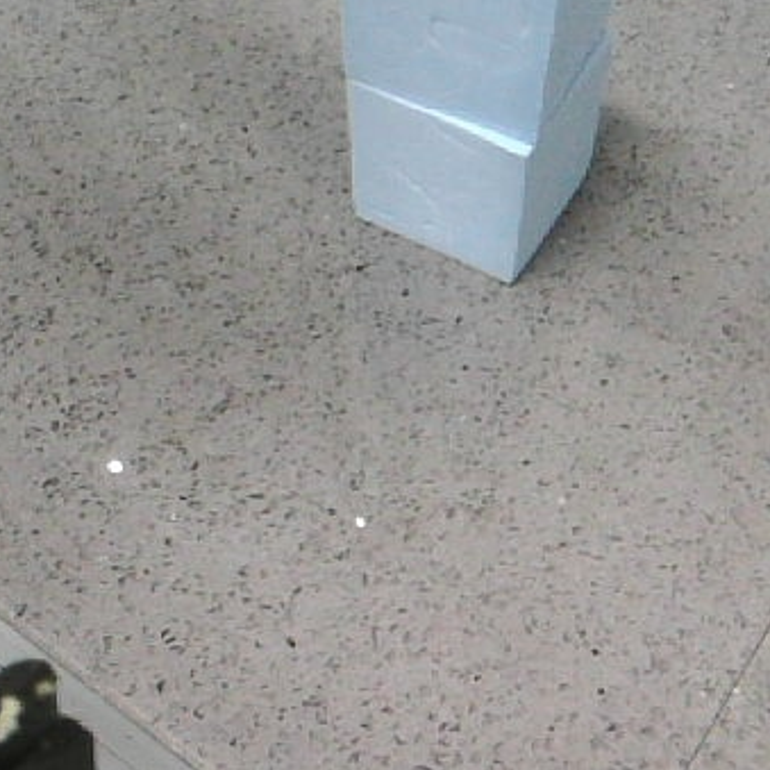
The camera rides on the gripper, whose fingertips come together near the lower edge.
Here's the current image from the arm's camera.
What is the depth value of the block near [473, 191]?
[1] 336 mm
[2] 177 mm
[1] 336 mm
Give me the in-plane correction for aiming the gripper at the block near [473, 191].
Right by 6 mm, up by 19 mm
